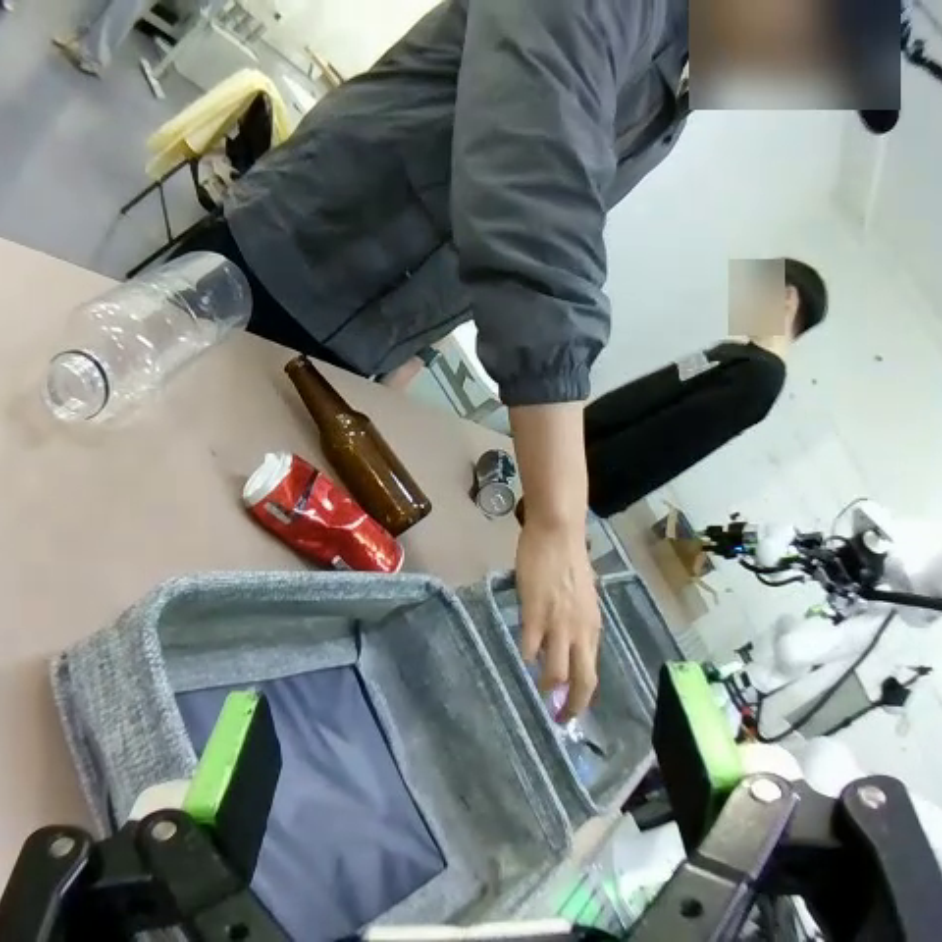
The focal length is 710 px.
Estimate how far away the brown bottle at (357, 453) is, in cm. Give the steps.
Actual size ≈ 19.2 cm
Endpoints: (290, 363), (412, 525)
Size in the image = √((412 − 290)² + (525 − 363)²) = 203 px
Depth = focal length × actual size ÷ size in the image = 710 × 19.2 ÷ 203 = 67.2 cm
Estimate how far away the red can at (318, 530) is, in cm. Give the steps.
Actual size ≈ 5.8 cm
Endpoints: (301, 554), (346, 493)
Size in the image = √((346 − 301)² + (554 − 493)²) = 76 px
Depth = focal length × actual size ÷ size in the image = 710 × 5.8 ÷ 76 = 54.2 cm
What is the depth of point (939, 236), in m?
2.902
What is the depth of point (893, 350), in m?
3.330
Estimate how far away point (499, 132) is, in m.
0.483
